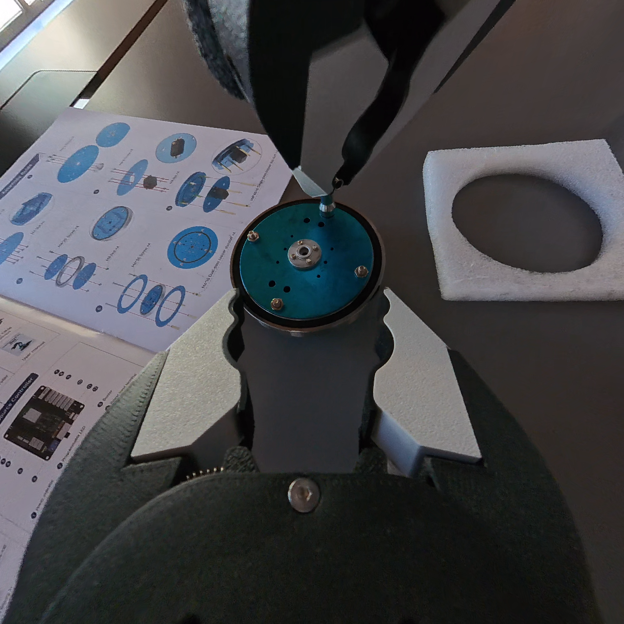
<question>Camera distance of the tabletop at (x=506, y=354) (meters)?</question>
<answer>Its depth is about 0.149 m.</answer>
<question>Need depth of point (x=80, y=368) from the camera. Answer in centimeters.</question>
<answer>16.3 cm from the camera.</answer>
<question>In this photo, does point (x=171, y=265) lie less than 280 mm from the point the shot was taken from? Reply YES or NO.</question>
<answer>YES.</answer>
